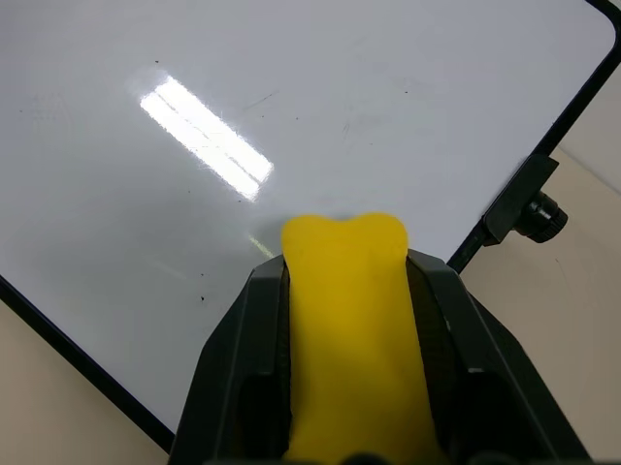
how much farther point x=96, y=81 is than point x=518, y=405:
5.9 cm
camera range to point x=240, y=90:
12.1 cm
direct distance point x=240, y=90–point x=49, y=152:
6.0 cm
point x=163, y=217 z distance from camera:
11.2 cm
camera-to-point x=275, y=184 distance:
11.7 cm
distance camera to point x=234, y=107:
12.0 cm
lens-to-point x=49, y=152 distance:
11.3 cm
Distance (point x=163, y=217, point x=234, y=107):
4.1 cm
